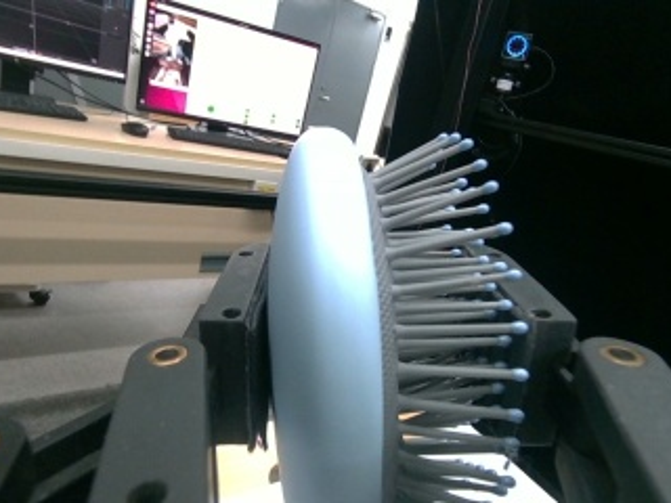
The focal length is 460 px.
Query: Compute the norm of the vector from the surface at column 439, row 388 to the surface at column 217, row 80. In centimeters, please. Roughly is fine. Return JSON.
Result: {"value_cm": 166}
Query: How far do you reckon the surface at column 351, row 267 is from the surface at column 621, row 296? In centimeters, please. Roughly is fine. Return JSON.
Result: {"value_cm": 128}
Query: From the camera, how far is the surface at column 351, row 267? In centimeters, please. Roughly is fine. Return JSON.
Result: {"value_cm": 7}
